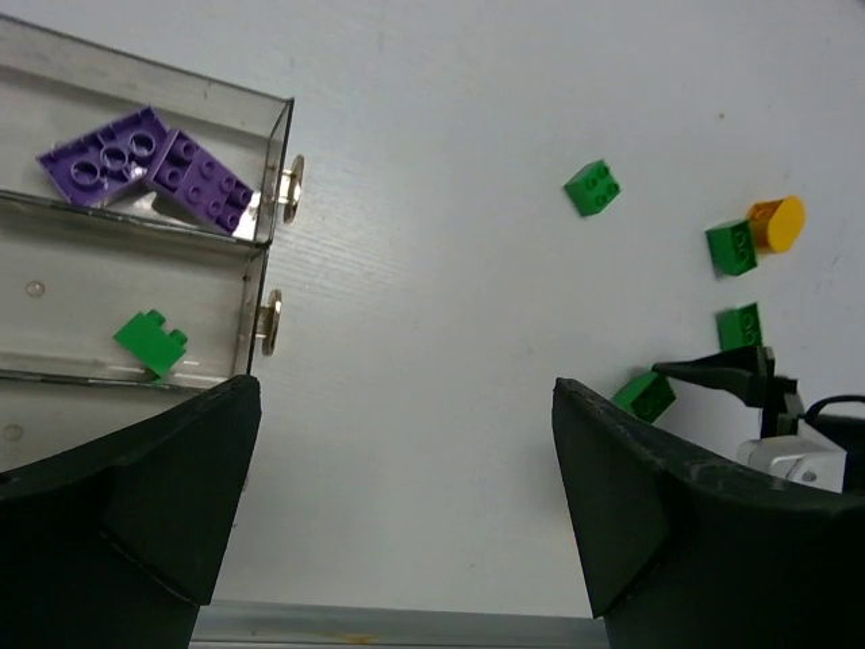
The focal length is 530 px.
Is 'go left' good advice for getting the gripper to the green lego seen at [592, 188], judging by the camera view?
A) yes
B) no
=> B
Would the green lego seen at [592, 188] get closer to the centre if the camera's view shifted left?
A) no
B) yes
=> A
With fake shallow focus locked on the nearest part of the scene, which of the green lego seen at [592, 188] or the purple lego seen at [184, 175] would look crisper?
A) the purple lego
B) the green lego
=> A
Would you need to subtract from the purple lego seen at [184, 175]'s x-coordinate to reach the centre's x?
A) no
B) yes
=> A
